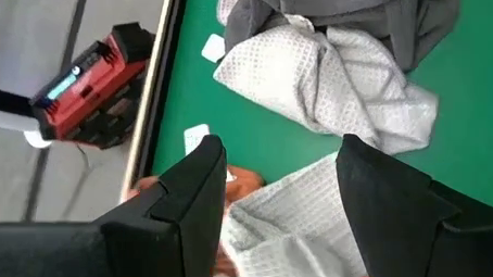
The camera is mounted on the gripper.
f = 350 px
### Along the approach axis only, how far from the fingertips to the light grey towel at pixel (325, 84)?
The light grey towel at pixel (325, 84) is 272 millimeters ahead.

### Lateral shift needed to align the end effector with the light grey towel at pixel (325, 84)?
74 millimeters to the right or so.

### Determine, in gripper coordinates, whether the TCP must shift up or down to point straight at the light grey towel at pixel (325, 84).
To aim directly at the light grey towel at pixel (325, 84), the end effector must shift, in its own frame, down.

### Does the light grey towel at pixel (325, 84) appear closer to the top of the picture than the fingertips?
Yes.

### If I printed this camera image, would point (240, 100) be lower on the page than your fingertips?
No.

